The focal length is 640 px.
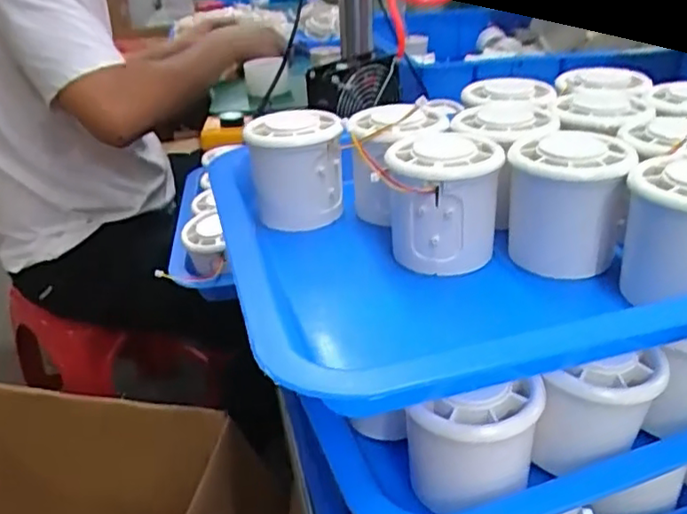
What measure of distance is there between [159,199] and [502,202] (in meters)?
0.900

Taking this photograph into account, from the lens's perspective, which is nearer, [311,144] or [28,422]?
[311,144]

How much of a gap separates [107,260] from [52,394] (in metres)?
0.218

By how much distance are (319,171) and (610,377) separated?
7.31 inches

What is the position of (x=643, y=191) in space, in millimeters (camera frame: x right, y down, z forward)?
(125, -27, 268)

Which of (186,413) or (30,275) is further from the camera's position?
(30,275)

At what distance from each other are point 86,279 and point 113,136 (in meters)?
0.268

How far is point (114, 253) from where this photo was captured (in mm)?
1019

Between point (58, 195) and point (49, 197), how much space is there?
0.015m

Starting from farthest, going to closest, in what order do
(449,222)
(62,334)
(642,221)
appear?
(62,334), (449,222), (642,221)

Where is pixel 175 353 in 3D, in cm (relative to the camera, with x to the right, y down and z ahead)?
(-39.4, 22.6, 151.1)

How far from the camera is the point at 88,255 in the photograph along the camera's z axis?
1009mm

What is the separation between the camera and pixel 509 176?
315 mm

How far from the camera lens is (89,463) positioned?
3.229 feet

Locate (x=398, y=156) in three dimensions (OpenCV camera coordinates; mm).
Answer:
(27, -51, 323)

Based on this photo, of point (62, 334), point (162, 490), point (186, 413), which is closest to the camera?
point (186, 413)

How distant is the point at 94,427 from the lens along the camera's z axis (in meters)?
0.936

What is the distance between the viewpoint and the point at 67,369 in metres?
1.188

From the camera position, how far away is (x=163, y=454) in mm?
942

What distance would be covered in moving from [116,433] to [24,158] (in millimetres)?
413

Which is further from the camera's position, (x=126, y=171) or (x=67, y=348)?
(x=67, y=348)

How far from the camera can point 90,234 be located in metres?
1.012

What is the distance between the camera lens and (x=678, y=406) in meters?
0.288
